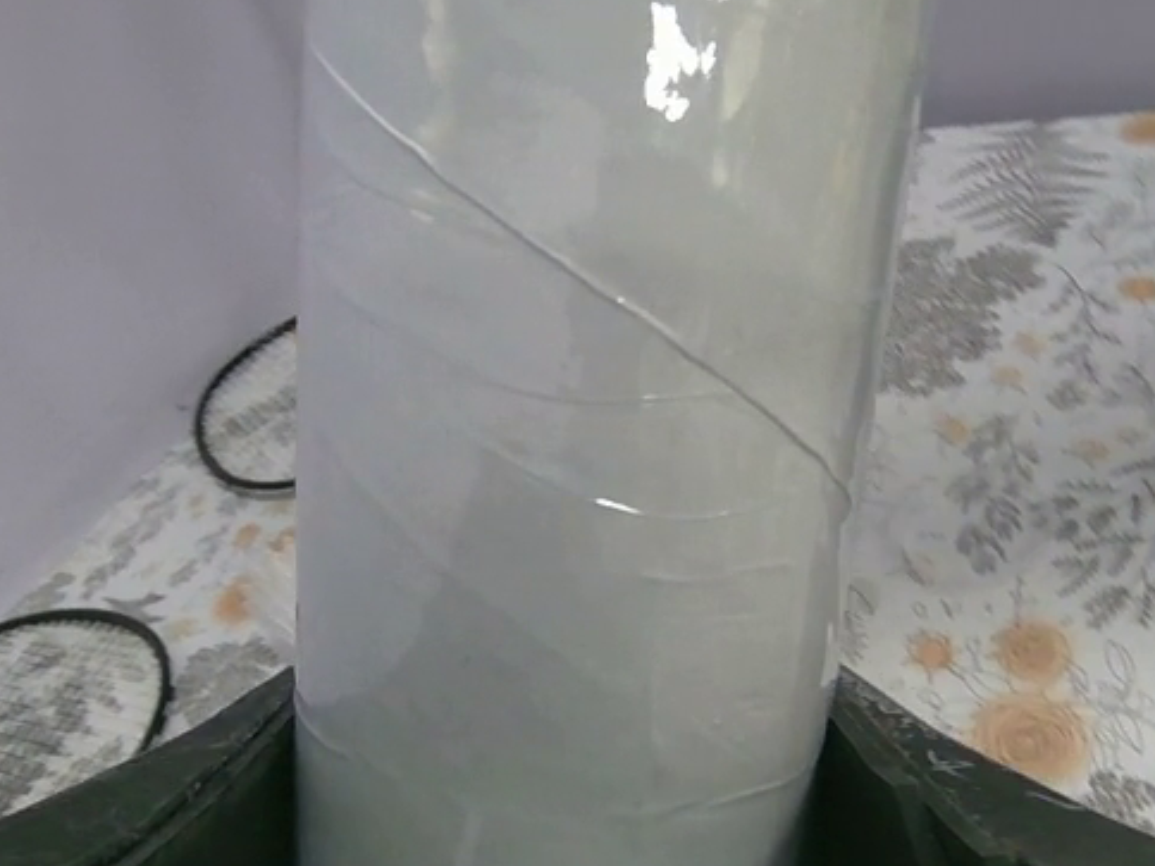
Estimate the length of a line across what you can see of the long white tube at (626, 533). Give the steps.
True size ≈ 5.1 cm
Endpoints: (301, 530), (838, 536)
Size in the image = sqrt((838 - 301)^2 + (536 - 530)^2) = 537 px
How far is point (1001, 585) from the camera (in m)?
0.428
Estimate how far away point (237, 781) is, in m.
0.096
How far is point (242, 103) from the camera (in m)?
0.764
